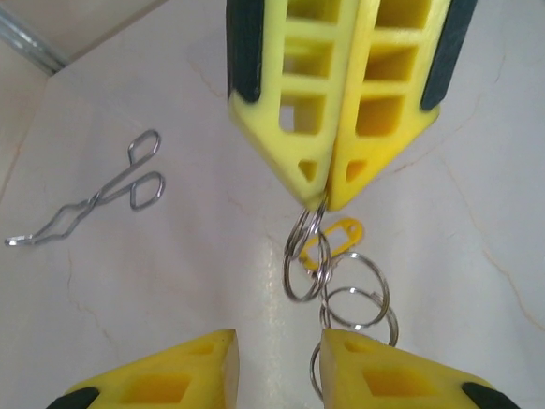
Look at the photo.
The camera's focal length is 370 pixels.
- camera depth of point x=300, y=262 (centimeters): 26.0
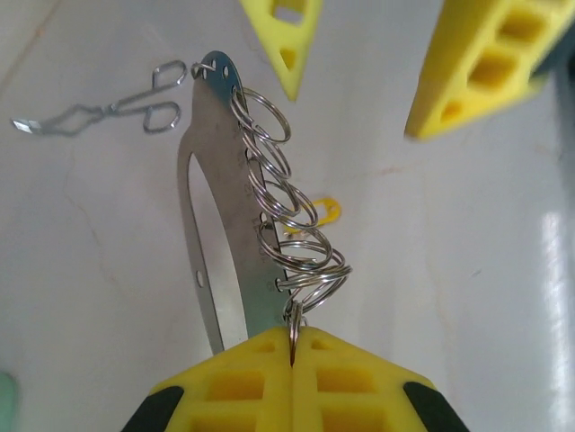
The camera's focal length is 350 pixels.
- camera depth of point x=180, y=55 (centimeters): 43.8
